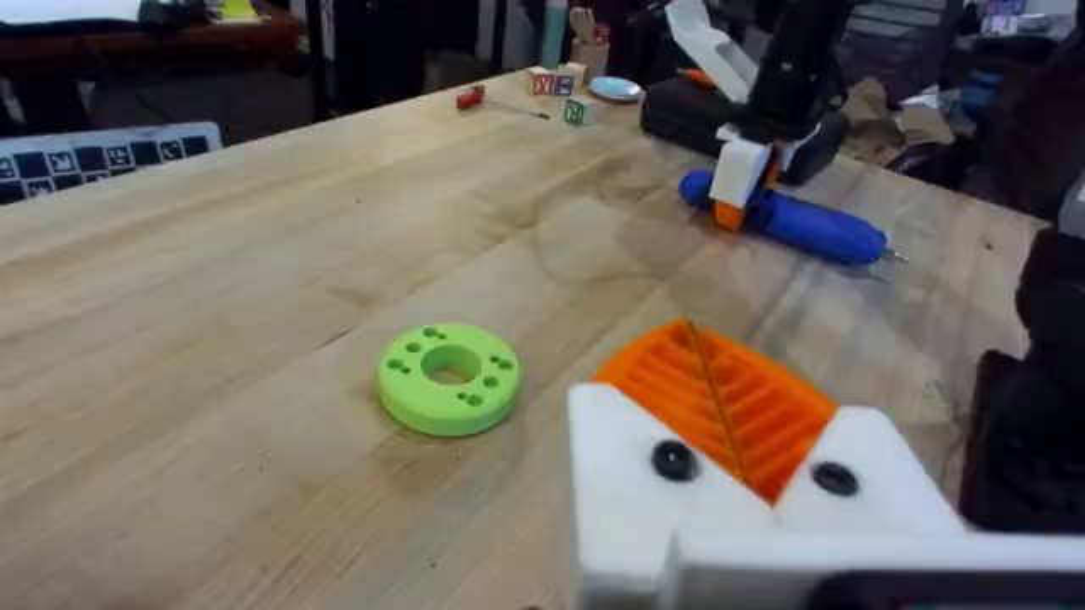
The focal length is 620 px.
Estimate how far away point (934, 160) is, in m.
1.447
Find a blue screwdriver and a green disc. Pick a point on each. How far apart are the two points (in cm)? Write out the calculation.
Blue screwdriver: pixel (831, 234), depth ≈ 58.7 cm
Green disc: pixel (450, 375), depth ≈ 40.4 cm
Difference in the image plane ≈ 35.6 cm
Depth difference = 58.7 − 40.4 = 18.3 cm
Distance = √(difference in the image plane² + depth difference²) = √(35.6² + 18.3²) = 40.0 cm
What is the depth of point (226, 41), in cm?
134.7
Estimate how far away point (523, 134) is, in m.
0.776
